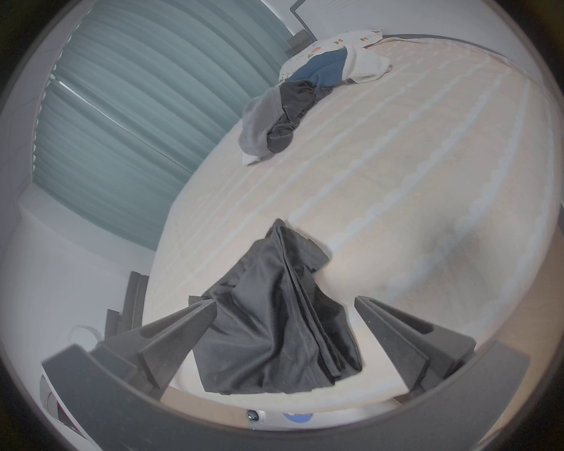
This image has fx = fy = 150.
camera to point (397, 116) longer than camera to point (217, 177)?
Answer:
No.
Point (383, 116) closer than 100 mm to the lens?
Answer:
No.
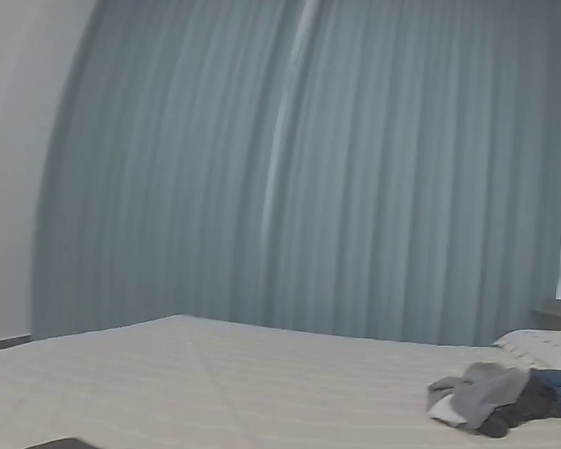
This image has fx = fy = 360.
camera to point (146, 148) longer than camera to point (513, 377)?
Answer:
Yes.
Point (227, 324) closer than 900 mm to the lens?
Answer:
No.
